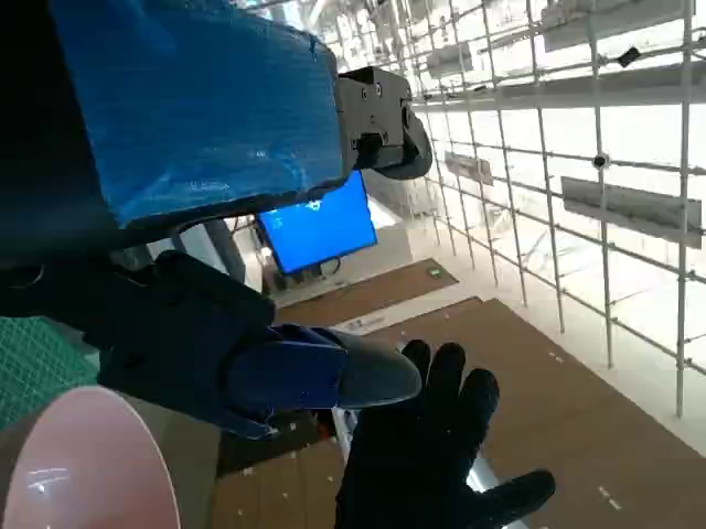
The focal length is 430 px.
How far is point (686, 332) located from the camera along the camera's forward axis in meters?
2.477

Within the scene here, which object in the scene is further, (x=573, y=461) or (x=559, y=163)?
(x=559, y=163)

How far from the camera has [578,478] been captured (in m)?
2.009

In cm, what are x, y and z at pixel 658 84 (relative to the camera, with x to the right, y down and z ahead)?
(149.7, -89.5, 209.2)

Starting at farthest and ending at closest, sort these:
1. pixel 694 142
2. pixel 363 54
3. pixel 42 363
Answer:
pixel 363 54
pixel 694 142
pixel 42 363

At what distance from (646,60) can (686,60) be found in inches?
9.52

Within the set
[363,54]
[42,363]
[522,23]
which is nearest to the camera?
[42,363]

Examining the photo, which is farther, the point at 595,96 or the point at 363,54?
the point at 363,54

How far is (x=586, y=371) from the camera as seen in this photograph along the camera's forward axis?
262.8cm

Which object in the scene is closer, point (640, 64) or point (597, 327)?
point (640, 64)

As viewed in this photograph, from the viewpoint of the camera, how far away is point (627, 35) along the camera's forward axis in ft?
7.130

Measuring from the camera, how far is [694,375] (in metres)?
2.477

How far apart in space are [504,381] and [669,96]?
175.2cm

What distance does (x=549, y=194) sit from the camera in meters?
3.185

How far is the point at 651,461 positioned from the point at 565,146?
76.79 inches

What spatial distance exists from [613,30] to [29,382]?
9.120ft

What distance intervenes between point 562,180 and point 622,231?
56.1cm

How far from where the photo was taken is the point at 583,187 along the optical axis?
2872mm

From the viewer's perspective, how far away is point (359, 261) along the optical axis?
14.927 feet

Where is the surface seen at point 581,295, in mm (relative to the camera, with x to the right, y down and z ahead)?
(1747, 217, 3264)

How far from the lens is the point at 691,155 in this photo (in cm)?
210.1

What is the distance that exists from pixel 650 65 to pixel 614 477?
1.996 metres

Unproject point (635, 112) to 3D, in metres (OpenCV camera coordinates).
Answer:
(1.539, -0.836, 2.318)
